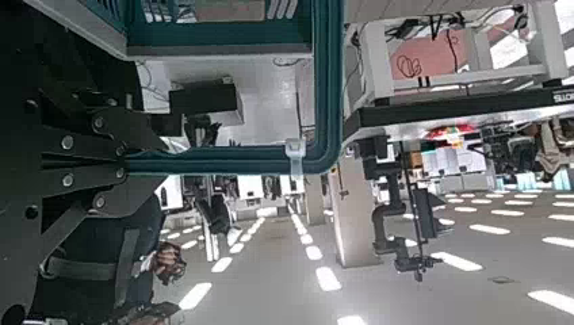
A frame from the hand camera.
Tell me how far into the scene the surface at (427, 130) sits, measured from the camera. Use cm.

about 163.8 centimeters

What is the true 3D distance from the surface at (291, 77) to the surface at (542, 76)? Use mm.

about 1872 millimeters

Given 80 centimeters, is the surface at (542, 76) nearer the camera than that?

no

